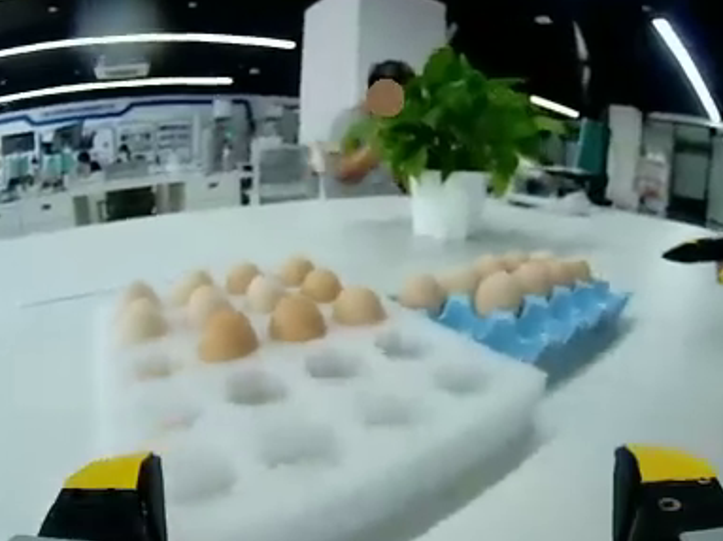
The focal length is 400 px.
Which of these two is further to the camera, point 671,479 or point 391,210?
point 391,210

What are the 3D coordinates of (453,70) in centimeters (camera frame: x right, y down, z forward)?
(16.0, -35.3, 63.2)

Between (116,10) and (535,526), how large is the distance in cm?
479.0

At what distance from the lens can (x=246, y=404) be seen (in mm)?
193

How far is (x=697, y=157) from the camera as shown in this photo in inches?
156.45

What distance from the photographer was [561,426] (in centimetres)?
21.5

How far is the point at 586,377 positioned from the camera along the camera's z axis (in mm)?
266

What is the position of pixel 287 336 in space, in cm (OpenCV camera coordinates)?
(-4.9, 4.4, 26.0)

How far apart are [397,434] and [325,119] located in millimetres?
3770

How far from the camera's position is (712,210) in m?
3.886

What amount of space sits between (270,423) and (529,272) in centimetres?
27.2

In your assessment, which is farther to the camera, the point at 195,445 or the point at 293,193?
the point at 293,193

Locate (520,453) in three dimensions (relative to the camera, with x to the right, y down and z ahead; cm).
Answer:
(8.8, 10.4, 19.7)

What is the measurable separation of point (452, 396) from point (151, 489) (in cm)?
16.1

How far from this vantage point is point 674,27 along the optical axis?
2611mm

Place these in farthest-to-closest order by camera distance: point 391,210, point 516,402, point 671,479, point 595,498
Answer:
point 391,210
point 516,402
point 595,498
point 671,479

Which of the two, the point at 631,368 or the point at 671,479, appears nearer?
the point at 671,479

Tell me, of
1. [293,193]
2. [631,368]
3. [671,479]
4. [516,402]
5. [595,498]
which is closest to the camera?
[671,479]

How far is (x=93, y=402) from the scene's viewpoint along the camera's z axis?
22.1 cm

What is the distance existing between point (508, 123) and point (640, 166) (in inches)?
227.23

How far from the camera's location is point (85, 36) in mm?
3227

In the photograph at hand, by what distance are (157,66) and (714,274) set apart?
21.820 ft

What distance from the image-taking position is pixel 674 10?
2344mm
